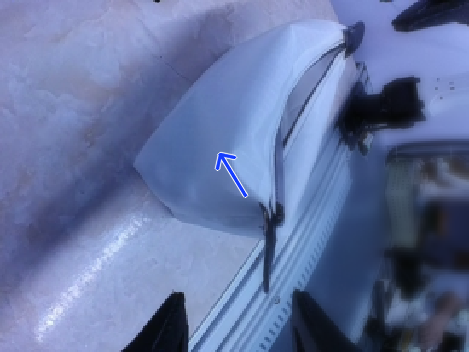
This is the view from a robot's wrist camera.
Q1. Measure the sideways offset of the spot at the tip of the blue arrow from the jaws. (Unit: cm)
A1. 0.8 centimetres to the left

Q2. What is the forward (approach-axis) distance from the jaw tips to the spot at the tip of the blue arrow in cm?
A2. 4.8 centimetres

